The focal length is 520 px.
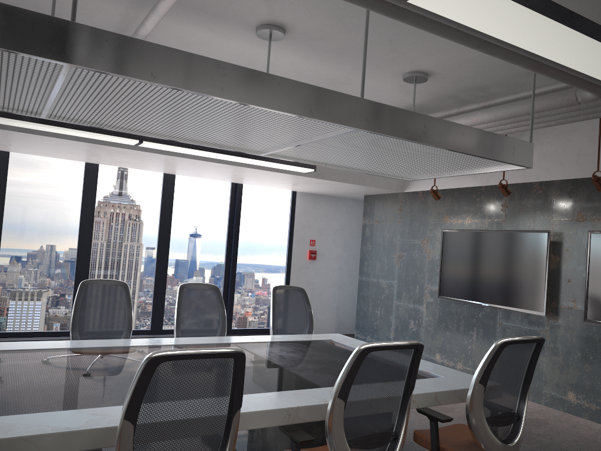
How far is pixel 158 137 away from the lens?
386 cm

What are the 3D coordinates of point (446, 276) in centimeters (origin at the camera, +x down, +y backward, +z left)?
(70, -705, -197)

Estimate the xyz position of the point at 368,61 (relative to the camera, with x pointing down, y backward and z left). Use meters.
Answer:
(-1.54, -4.89, -0.64)

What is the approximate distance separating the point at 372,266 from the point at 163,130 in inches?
218

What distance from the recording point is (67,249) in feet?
24.4

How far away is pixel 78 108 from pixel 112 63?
3.16ft

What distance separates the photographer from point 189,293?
4.69m

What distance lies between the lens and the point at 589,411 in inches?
212

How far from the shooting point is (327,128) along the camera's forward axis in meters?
3.26

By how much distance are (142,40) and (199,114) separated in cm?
71

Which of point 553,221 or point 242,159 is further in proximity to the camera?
point 553,221

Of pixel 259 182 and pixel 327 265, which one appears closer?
pixel 259 182

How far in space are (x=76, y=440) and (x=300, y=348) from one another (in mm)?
2286

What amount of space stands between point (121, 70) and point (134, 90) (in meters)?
0.30

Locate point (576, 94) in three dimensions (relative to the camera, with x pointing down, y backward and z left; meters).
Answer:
(-0.98, -3.90, -2.07)

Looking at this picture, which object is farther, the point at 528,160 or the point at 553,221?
the point at 553,221

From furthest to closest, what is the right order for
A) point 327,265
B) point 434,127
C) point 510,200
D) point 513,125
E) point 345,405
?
point 327,265, point 510,200, point 513,125, point 434,127, point 345,405

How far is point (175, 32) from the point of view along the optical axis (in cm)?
453

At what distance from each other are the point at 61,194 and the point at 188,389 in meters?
6.23

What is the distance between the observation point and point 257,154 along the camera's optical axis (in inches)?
168

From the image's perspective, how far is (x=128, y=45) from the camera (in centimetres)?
244

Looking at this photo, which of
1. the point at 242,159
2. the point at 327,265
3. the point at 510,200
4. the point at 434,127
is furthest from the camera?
the point at 327,265

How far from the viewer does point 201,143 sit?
13.2ft
